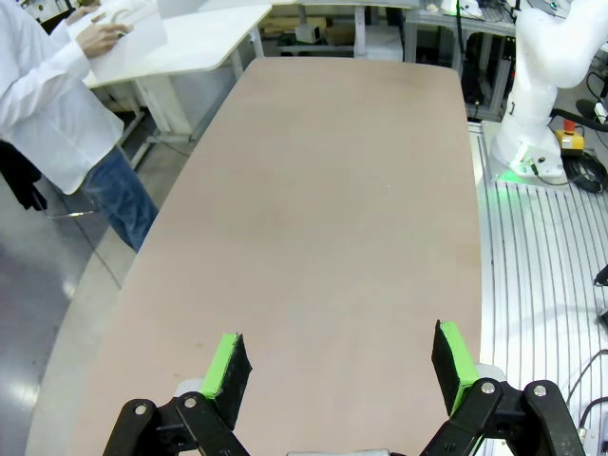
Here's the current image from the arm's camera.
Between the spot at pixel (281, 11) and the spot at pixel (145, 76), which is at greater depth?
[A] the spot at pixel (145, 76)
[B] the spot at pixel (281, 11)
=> B
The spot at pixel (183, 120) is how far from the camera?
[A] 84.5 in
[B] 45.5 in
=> A
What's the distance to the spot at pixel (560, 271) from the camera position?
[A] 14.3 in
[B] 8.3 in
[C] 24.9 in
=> C
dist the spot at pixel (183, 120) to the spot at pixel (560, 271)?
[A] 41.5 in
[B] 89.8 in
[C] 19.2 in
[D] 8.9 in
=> B
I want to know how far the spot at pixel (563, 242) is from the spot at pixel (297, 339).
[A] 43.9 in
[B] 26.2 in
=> B
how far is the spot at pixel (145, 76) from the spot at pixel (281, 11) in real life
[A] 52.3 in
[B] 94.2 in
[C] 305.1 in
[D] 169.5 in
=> B
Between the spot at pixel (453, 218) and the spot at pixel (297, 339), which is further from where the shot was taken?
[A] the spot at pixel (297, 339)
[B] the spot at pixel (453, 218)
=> B
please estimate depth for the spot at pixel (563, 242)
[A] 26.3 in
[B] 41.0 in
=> A
